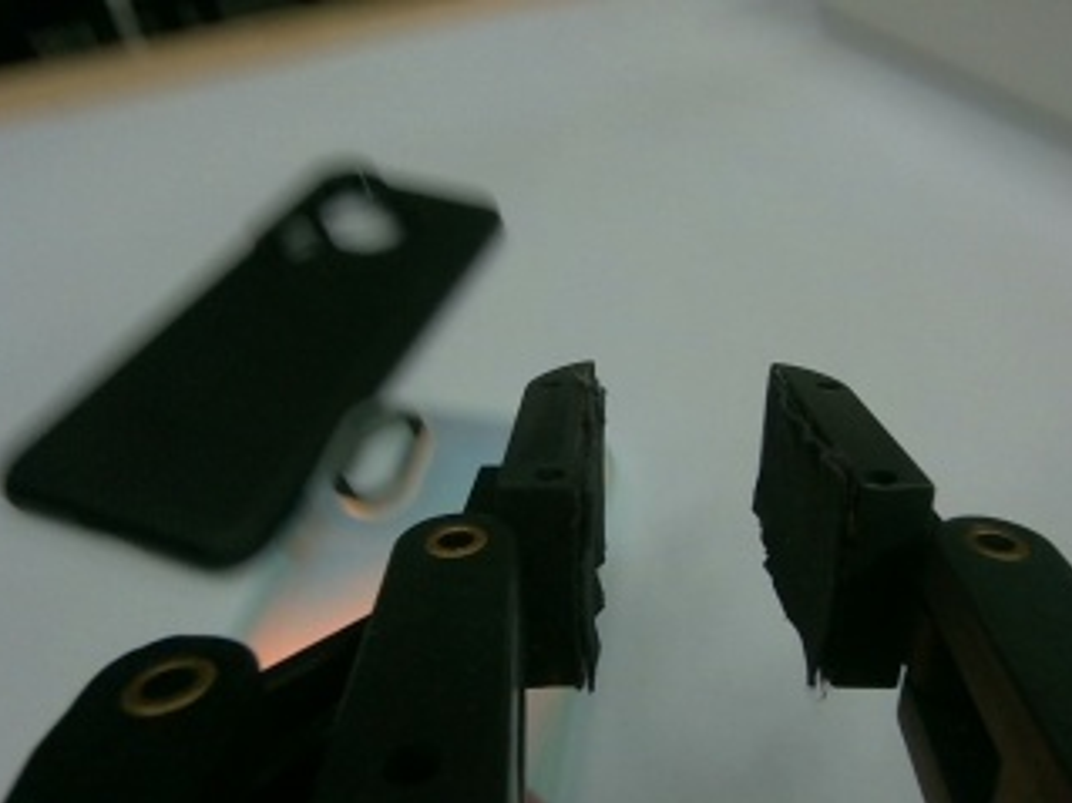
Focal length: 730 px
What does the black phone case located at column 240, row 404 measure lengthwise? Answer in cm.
14.5 centimeters
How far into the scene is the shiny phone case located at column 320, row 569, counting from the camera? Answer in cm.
17.1 centimeters
